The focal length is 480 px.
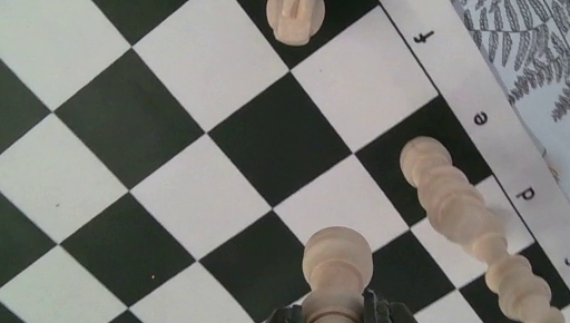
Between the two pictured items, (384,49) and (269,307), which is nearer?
(384,49)

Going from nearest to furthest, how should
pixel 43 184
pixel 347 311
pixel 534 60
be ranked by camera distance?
pixel 347 311 → pixel 534 60 → pixel 43 184

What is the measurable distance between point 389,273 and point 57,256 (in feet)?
0.422

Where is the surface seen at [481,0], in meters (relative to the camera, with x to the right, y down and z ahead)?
(0.065, -0.054, 0.153)

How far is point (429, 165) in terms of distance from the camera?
0.156 m

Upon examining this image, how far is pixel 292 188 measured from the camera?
0.177 meters

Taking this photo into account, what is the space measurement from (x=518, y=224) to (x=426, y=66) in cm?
7.4

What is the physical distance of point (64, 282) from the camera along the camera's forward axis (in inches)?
7.69

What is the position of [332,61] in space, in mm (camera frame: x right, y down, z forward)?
(16, -34, 161)

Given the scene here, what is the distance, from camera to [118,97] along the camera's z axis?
169mm

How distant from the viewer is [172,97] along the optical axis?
168 millimetres

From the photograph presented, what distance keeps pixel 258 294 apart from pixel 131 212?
0.059m

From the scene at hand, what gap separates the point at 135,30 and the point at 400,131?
0.314 feet

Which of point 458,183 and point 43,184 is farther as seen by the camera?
point 43,184

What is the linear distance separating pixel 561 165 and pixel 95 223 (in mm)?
177

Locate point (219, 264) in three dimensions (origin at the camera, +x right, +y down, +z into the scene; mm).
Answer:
(-25, 40, 189)

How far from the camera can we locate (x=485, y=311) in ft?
0.630

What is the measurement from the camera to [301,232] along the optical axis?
183 millimetres

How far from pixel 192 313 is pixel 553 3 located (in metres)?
0.177

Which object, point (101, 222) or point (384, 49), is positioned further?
point (101, 222)

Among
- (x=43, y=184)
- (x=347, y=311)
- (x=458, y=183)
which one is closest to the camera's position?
(x=347, y=311)

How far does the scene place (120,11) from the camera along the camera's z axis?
0.159 meters

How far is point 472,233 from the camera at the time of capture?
130 mm
